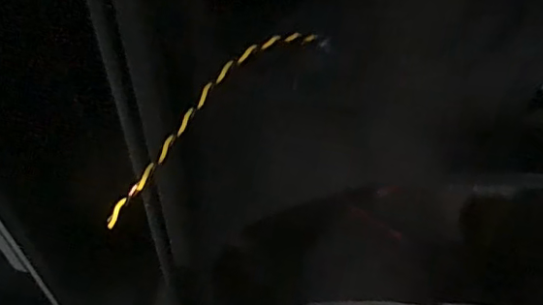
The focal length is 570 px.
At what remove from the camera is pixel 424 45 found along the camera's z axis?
363mm

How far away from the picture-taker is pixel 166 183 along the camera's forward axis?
37.4 centimetres

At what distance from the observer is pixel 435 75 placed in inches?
14.43

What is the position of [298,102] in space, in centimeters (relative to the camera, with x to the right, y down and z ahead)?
(1.5, -3.1, 37.2)

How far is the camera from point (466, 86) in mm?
366

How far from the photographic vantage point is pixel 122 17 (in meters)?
0.263

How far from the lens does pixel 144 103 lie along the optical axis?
30.3 cm

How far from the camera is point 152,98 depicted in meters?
0.302

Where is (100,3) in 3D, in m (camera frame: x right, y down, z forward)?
(-0.076, -0.065, 0.251)

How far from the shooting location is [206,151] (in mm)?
373

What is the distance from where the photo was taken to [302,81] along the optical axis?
1.207 feet

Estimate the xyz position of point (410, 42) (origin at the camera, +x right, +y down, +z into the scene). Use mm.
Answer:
(80, -65, 363)

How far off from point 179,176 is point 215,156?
0.089 feet
